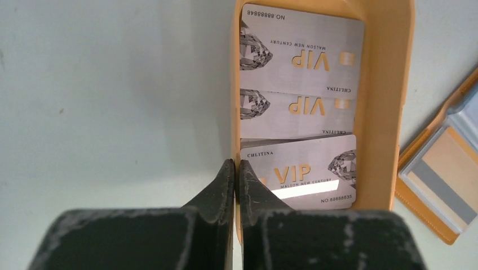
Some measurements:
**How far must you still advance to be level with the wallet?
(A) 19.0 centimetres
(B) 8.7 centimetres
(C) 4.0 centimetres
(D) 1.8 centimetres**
D

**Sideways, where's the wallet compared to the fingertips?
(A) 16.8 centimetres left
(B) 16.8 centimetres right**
B

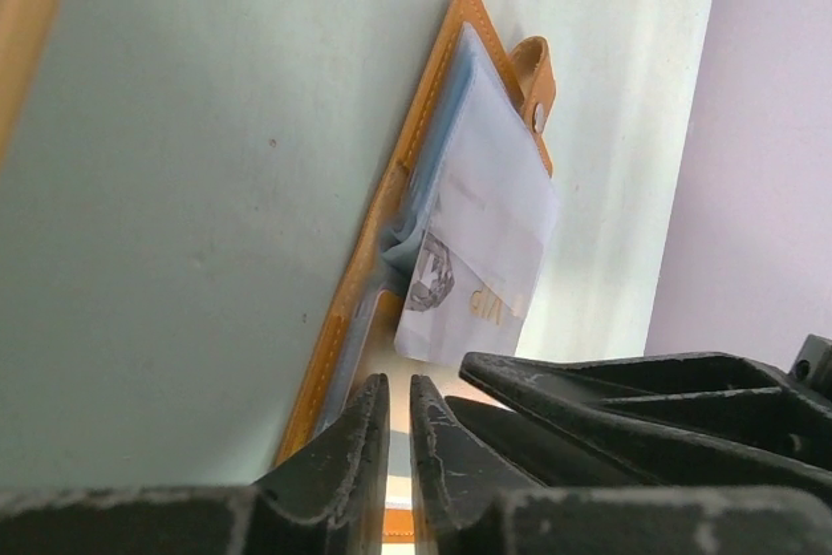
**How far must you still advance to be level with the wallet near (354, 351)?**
1.0 centimetres.

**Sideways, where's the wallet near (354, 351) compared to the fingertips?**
1.1 centimetres left.

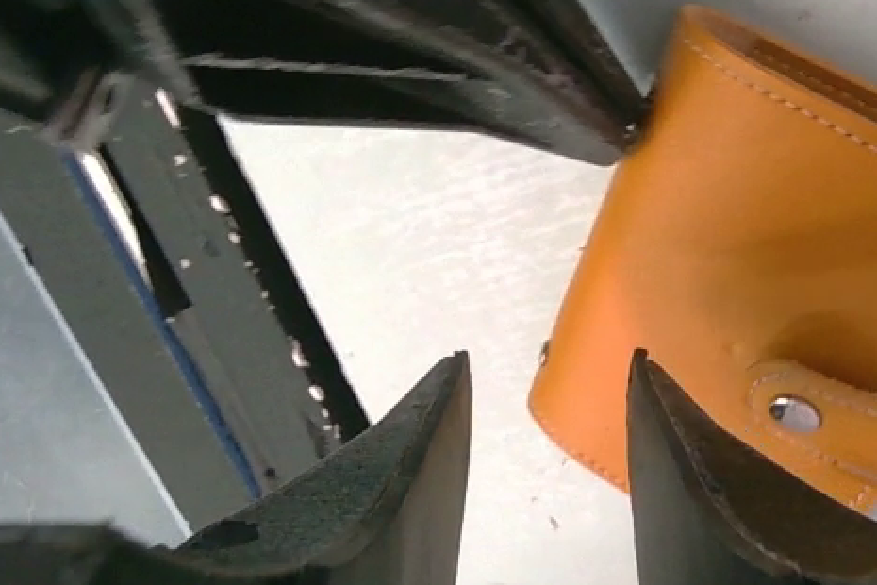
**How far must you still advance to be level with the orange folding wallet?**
1.2 centimetres.

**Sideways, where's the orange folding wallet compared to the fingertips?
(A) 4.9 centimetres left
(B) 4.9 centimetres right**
B

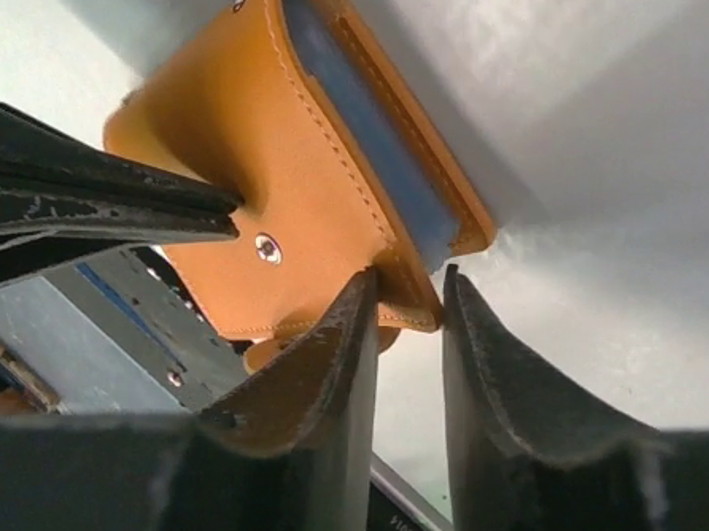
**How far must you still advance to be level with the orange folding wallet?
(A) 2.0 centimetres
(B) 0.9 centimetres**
A

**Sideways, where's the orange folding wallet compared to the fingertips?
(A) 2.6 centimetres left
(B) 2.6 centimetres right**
A

